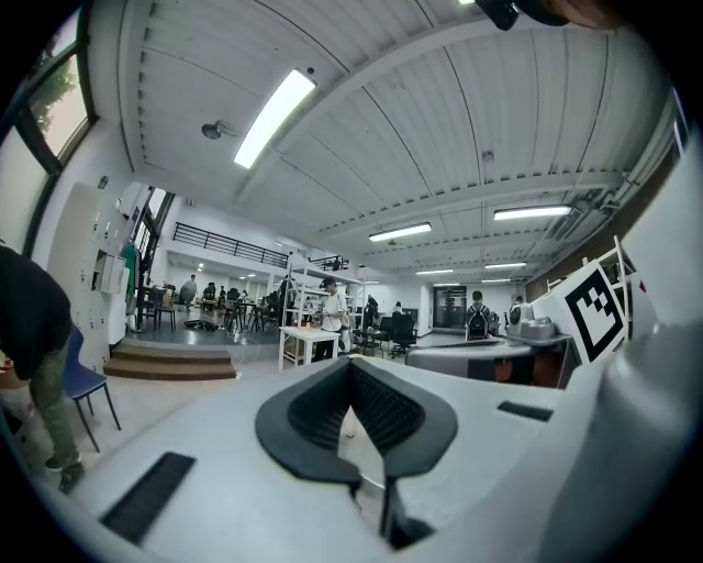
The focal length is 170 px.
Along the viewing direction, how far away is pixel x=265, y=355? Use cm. about 274.9 cm
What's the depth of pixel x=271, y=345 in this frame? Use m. about 2.901 m
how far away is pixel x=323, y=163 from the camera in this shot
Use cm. about 178.1 cm
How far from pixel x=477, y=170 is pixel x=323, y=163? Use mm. about 1917 mm
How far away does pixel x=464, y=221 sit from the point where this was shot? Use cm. about 269.3 cm
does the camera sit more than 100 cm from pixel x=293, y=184 yes
